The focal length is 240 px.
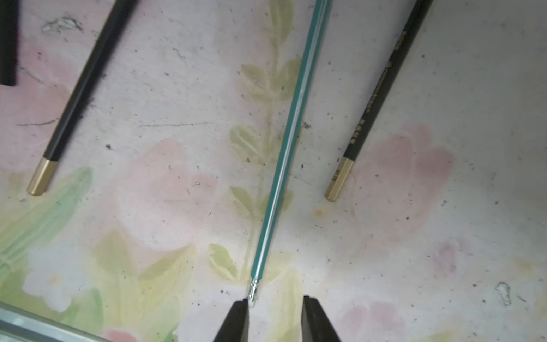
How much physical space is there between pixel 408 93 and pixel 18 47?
21.2 centimetres

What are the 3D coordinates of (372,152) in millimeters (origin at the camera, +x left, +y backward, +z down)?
(-57, -138, -10)

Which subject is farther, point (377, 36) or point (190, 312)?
point (190, 312)

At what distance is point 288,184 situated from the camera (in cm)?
14.1

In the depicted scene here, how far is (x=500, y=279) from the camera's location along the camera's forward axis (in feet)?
0.504

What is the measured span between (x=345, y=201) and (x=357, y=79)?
0.213 ft

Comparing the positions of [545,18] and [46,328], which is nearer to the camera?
[545,18]

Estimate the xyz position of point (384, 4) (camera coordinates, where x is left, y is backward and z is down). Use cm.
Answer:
(-5.8, -12.5, -8.0)

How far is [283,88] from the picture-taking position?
132 millimetres

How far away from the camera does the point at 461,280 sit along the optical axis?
15.4 cm

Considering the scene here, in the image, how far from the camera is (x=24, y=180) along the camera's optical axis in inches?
5.53

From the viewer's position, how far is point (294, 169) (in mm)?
140

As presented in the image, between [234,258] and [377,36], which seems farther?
[234,258]

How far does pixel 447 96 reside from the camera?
0.437 feet

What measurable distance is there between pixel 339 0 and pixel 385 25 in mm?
27

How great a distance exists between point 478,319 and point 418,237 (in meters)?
0.074

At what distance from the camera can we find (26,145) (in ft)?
0.449
